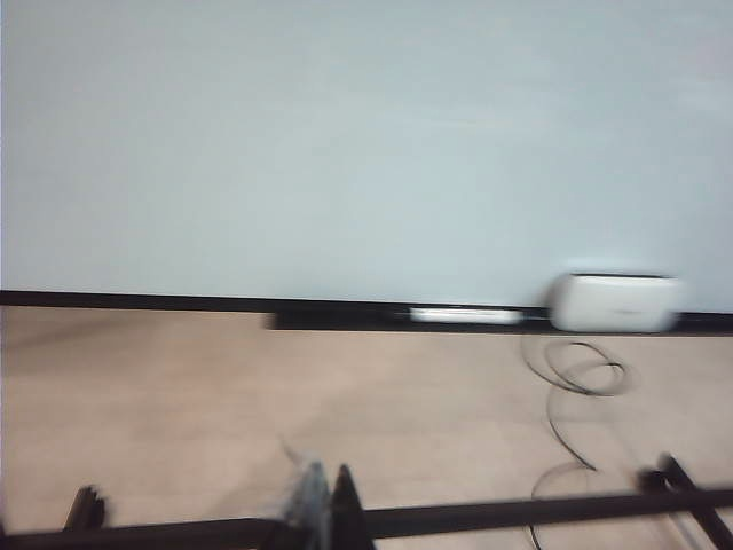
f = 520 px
1. Point 244,31 and point 599,170: which is further from the camera?
(1) point 599,170
(2) point 244,31
1
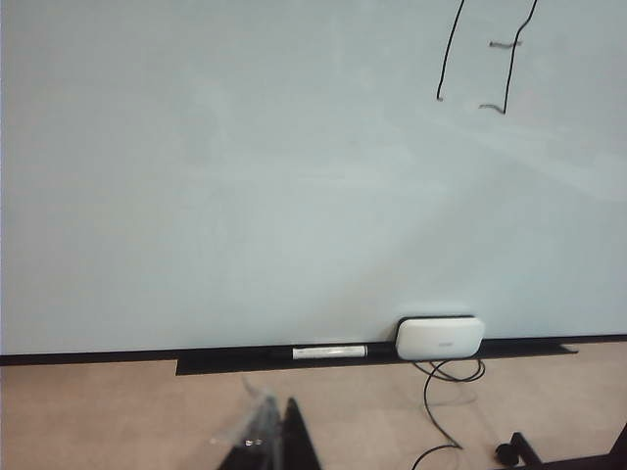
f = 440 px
2. Point 35,437 and point 24,221: which is further from the camera?
(1) point 35,437
(2) point 24,221
1
